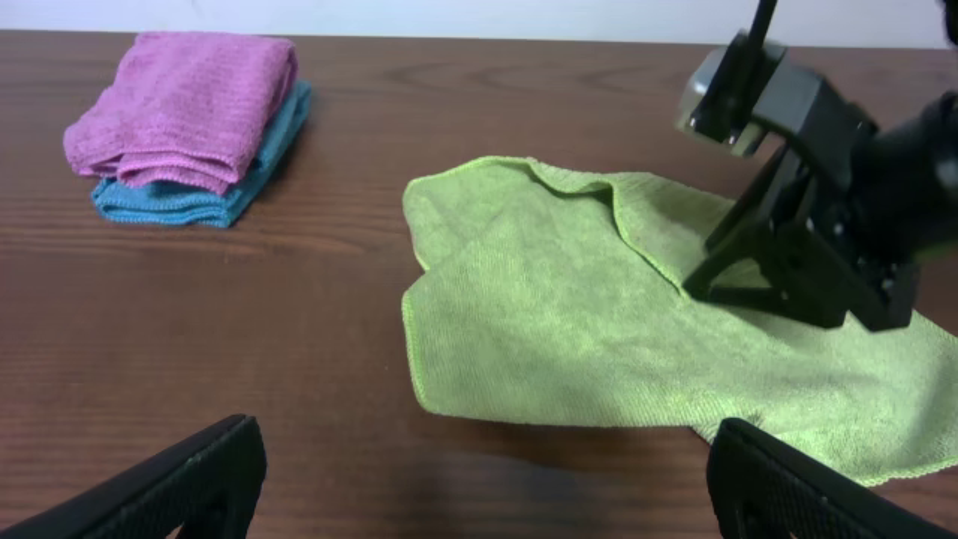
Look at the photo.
- the cloth near (560,336) approach-axis distance ahead of gripper: 15.0 cm
- the cloth near (560,336) side relative to gripper (left/right): right
